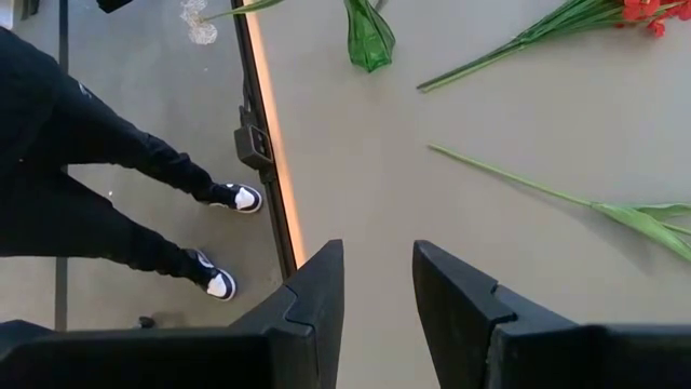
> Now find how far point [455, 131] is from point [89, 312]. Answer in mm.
1824
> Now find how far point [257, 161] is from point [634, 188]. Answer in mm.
431
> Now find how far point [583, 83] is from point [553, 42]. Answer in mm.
64
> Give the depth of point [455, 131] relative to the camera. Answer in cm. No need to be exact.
43
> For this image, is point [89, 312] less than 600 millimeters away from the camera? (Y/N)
N.
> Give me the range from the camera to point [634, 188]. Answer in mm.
362
